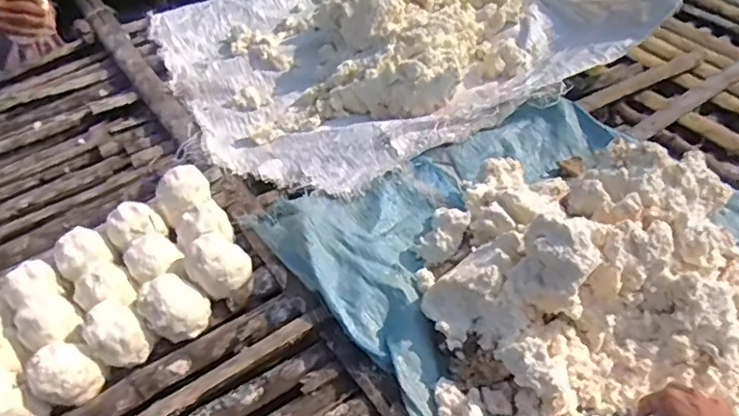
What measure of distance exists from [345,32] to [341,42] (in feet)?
0.226

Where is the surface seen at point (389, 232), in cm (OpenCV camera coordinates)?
(3.2, 3.9, 96.4)

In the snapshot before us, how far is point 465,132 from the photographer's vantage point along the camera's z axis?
107.7 cm

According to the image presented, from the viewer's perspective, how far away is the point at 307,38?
1490 mm

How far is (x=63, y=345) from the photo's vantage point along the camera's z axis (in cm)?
82.4

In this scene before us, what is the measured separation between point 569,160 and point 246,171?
22.92 inches

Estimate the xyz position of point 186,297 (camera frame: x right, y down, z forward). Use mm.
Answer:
(-265, 129, 879)

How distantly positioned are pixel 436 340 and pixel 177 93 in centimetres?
85.4

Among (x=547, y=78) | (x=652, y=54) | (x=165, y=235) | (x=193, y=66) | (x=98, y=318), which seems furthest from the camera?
(x=193, y=66)

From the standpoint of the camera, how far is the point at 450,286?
0.757m

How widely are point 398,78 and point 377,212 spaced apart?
31.0cm

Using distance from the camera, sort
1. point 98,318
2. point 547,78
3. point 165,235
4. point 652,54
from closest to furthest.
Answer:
point 98,318 < point 165,235 < point 547,78 < point 652,54

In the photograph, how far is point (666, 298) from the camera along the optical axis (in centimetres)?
71.1

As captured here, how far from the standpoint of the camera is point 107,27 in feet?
5.107

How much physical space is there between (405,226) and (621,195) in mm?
334

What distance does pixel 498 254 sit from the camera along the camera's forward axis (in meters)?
0.765

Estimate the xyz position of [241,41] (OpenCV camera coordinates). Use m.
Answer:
(-0.315, -0.408, 1.474)

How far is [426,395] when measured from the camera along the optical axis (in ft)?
2.429

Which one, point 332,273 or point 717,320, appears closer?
point 717,320

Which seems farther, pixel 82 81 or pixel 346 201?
pixel 82 81

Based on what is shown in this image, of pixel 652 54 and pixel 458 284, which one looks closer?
pixel 458 284

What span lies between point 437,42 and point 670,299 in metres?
0.680

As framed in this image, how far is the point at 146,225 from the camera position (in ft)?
3.073
